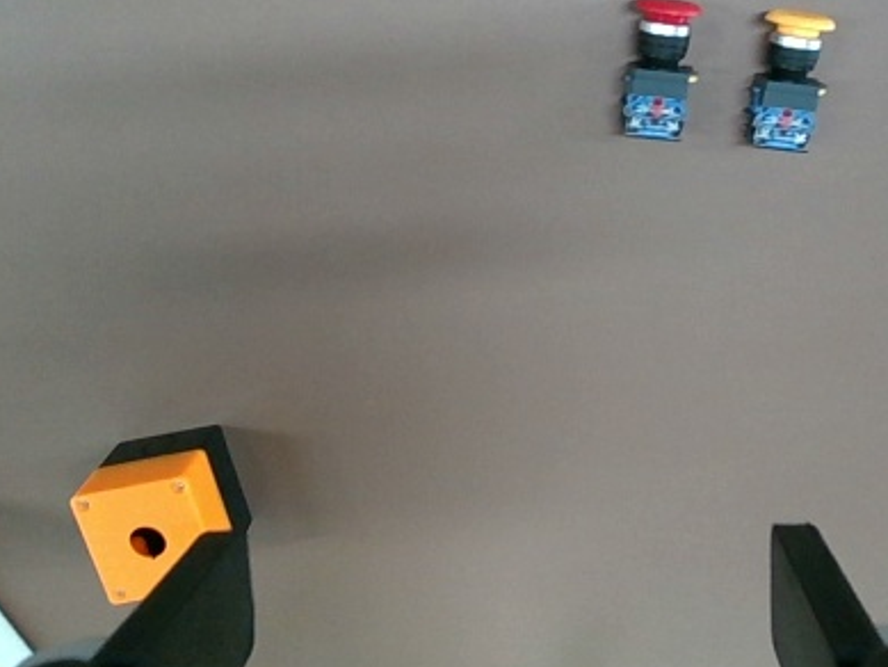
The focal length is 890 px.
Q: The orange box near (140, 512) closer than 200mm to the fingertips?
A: No.
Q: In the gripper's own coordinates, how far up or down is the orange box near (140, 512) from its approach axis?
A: Down by 155mm.
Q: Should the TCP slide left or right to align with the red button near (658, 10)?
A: Right.
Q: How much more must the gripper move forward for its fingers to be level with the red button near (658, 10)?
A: Approximately 340mm.
